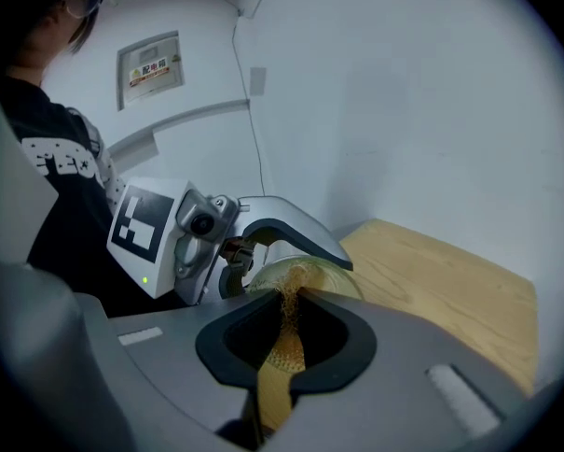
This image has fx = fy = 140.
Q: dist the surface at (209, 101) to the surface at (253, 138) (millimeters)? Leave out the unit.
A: 400
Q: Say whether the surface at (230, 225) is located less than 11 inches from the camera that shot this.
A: yes
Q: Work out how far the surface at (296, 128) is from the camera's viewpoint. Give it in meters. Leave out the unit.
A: 0.647
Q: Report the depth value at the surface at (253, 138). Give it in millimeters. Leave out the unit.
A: 882
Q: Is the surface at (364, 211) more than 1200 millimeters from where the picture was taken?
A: no
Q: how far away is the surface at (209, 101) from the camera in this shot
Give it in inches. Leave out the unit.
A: 26.6
